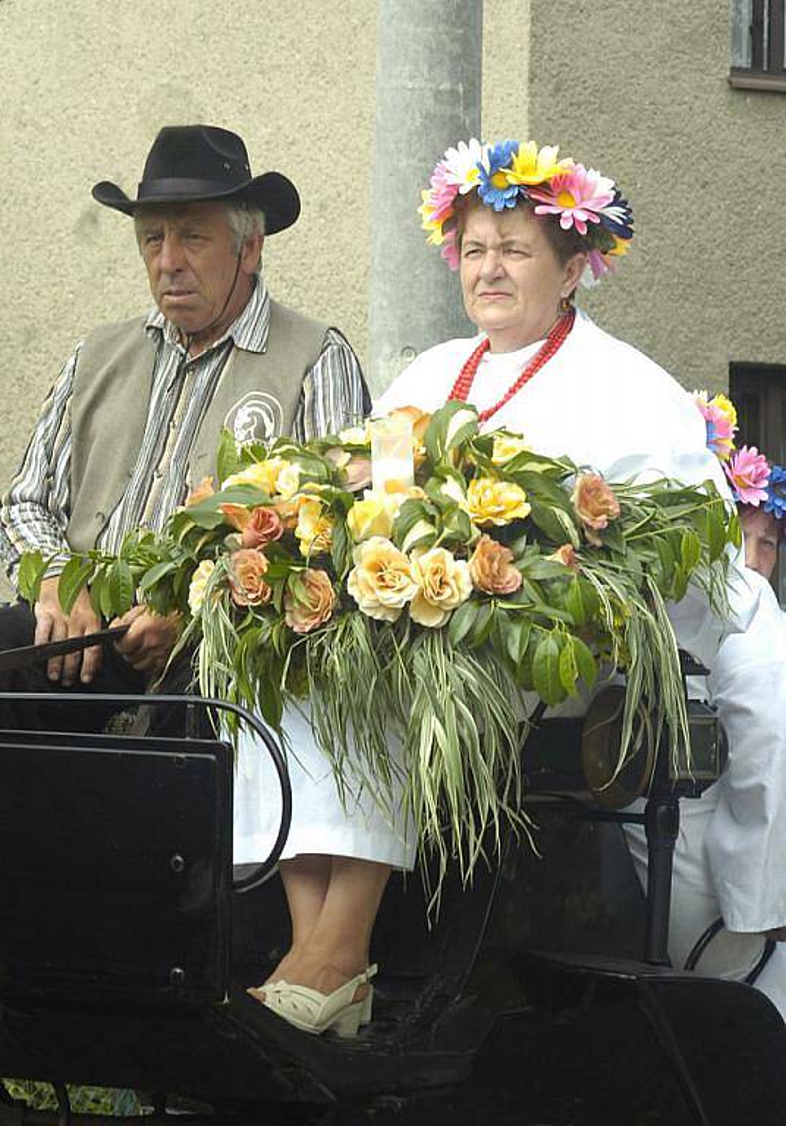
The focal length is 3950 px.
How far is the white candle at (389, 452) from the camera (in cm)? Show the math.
Endpoints: (392, 414), (394, 491)
Real span: about 11.7 cm
Span in the image = sqrt((394 - 392)^2 + (491 - 414)^2) = 77 px
Distance = focal length * real span / span in the image = 3950 * 11.7 / 77 = 600.2 cm
